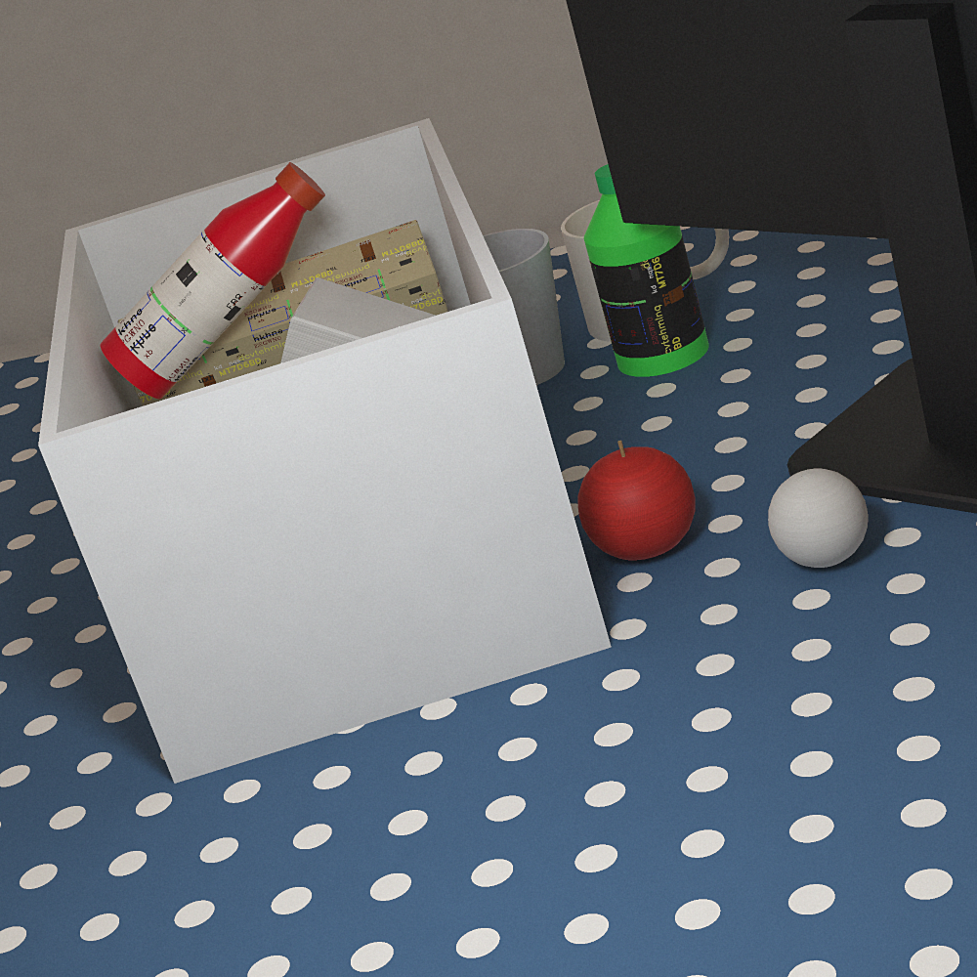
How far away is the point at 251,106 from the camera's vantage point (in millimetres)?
4342

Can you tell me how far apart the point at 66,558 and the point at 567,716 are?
50.5 centimetres

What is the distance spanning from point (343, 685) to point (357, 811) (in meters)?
0.090

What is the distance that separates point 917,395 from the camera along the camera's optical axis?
1391 millimetres

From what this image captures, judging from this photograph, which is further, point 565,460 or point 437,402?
point 565,460

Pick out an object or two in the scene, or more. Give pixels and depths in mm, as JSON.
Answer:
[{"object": "bottle", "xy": [210, 284], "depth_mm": 1332}]

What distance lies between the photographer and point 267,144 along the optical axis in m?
4.376

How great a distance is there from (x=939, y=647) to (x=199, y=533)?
39.9 cm

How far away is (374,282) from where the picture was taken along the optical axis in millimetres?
1403

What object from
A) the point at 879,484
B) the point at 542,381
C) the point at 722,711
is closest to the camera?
the point at 722,711

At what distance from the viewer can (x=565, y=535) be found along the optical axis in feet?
3.949

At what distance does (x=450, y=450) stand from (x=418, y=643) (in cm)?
11.8

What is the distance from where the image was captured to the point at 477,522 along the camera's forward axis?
1.193 m

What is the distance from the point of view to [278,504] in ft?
3.845

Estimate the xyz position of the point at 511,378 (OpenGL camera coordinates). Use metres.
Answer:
(0.012, 0.059, -1.161)

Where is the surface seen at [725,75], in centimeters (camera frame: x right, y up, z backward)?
(14.5, 25.3, -132.9)

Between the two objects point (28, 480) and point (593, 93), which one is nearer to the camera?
point (593, 93)

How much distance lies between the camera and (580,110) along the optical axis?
4268 millimetres
